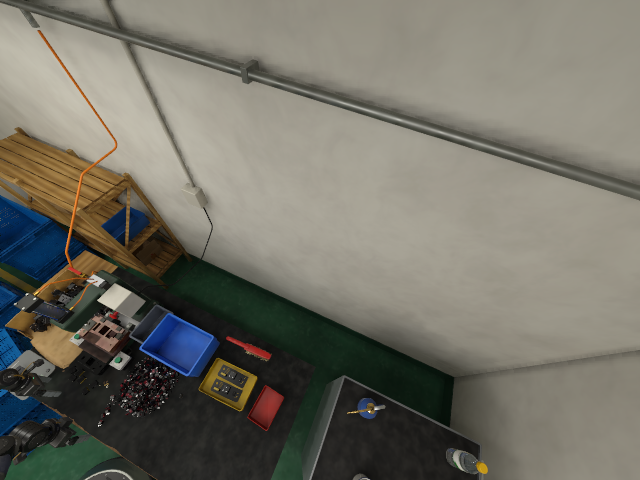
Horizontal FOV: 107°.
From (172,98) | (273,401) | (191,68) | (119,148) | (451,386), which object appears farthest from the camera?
(451,386)

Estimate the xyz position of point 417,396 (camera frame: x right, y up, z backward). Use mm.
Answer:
(821, -1318, -2016)

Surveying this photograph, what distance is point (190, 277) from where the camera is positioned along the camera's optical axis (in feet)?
7.985

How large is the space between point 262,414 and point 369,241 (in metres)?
1.069

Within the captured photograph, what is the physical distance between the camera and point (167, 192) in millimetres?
1566

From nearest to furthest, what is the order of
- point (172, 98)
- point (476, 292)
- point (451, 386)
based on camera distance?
1. point (172, 98)
2. point (476, 292)
3. point (451, 386)

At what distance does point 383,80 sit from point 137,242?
2042 millimetres

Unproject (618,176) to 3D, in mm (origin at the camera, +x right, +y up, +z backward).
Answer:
(680, 145, -545)

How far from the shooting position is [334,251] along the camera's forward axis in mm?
1279

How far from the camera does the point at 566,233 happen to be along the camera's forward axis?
0.693 metres

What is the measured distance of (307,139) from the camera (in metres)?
0.812

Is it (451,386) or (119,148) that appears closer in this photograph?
(119,148)

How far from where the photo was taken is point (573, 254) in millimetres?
734

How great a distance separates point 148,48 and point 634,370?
2.041 metres

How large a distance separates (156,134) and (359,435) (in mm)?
1685

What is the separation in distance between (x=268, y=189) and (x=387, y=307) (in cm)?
103.0

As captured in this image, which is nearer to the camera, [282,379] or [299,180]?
[299,180]

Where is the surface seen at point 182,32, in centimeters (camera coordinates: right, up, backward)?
(-40.6, 61.3, -70.8)

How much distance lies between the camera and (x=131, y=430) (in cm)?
118.7

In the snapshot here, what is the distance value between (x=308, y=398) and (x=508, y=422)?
1326 millimetres

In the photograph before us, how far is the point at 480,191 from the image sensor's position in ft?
2.307

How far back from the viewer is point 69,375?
1290 mm
